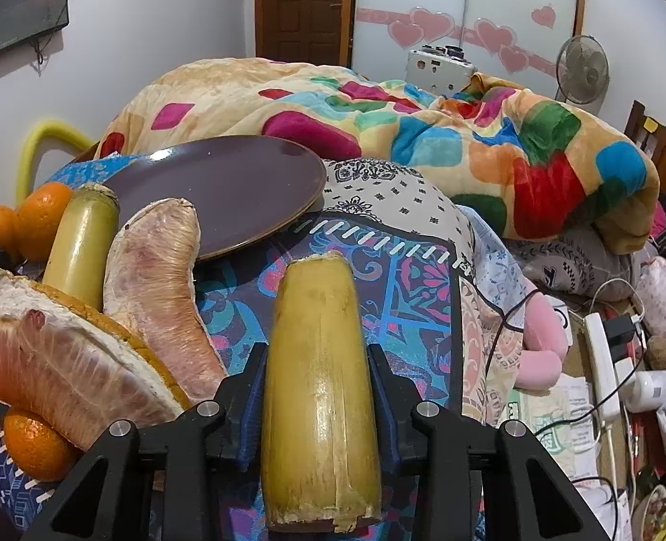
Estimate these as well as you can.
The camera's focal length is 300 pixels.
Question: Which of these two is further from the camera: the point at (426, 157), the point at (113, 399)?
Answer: the point at (426, 157)

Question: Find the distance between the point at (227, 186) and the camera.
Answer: approximately 219 millimetres

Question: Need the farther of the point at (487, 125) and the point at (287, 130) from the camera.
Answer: the point at (487, 125)

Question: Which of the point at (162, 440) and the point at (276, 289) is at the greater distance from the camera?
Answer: the point at (276, 289)

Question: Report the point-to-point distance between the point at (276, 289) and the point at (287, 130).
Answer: approximately 316 millimetres

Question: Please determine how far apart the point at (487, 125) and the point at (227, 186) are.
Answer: approximately 670 millimetres

